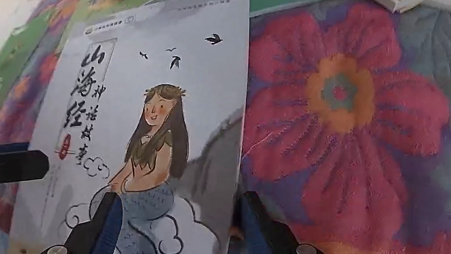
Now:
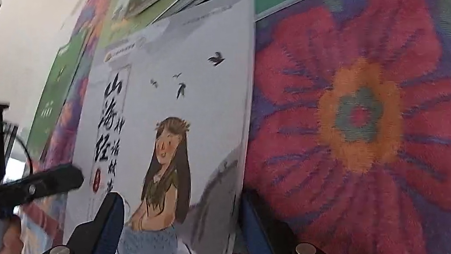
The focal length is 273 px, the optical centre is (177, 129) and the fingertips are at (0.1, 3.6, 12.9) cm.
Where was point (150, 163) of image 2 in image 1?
[138, 125]
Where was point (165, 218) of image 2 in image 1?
[157, 176]
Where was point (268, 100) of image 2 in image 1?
[261, 78]
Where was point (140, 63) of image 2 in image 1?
[127, 38]
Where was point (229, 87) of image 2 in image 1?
[227, 62]
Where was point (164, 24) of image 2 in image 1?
[158, 7]
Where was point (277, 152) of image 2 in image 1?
[271, 118]
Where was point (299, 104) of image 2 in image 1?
[290, 82]
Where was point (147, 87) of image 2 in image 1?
[135, 58]
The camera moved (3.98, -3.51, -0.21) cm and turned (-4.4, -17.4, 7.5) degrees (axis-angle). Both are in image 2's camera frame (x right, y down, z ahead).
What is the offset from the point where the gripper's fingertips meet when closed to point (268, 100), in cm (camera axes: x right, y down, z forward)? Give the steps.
In image 1: (261, 78)
Lens distortion: small
Without the rotation = (261, 78) rotated by (4.4, 17.4, -7.5) degrees = (357, 27)
Parallax in x = 357 - 268 = 89 px
Pixels from centre = 357 - 177 = 180 px
Depth = (focal length × move right - pixels from centre × move ahead) / parallax = (273 × 3.98 - 180 × (-0.21)) / 89 = (1086.54 - (-37.8)) / 89 = 1124.34 / 89 = 12.6 cm
Right of the camera ≈ 4.4 cm
Down from the camera ≈ -1.4 cm
Offset = (right, down, depth) - fingertips = (4.4, -1.4, 12.6) - (0.1, 3.6, 12.9) = (4.3, -5.0, -0.3) cm
Would the fingertips close on that exact spot? no
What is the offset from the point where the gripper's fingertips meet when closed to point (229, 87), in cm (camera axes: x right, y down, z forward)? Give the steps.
In image 1: (227, 62)
Lens distortion: small
Without the rotation = (227, 62) rotated by (4.4, 17.4, -7.5) degrees = (311, 18)
Parallax in x = 311 - 229 = 82 px
Pixels from centre = 311 - 177 = 134 px
Depth = (focal length × move right - pixels from centre × move ahead) / parallax = (273 × 3.98 - 134 × (-0.21)) / 82 = (1086.54 - (-28.14)) / 82 = 1114.68 / 82 = 13.6 cm
Right of the camera = (x - centre x) × depth / focal length = (229 - 177) × 13.6 / 273 = 2.6 cm
Down from the camera = (y - centre y) × depth / focal length = (87 - 129) × 13.6 / 273 = -2.1 cm
Offset = (right, down, depth) - fingertips = (2.6, -2.1, 13.6) - (0.1, 3.6, 12.9) = (2.5, -5.7, 0.7) cm
Would the fingertips close on that exact spot? no
